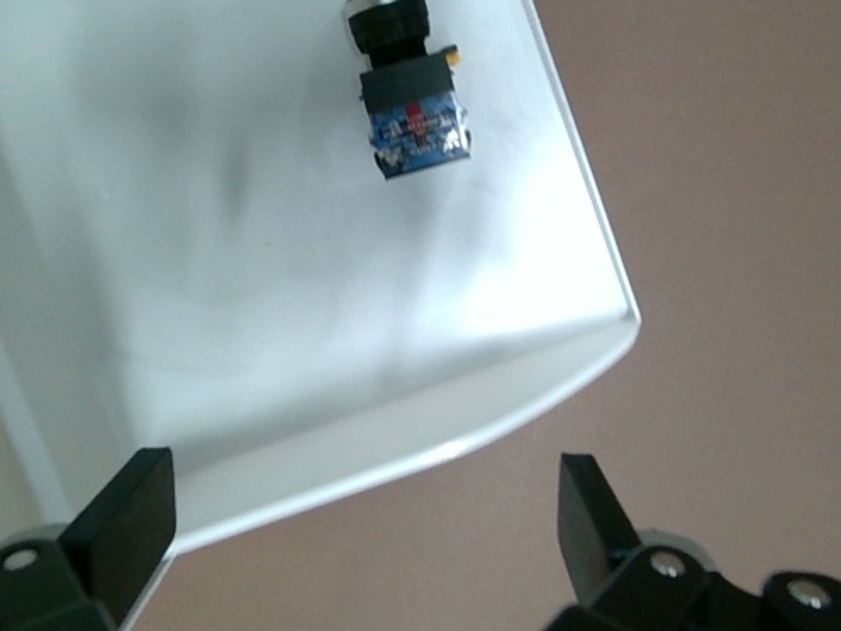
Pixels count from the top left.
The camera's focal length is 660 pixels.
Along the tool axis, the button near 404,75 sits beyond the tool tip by nine centimetres.
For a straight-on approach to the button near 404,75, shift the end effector one centimetre right and eleven centimetres up.
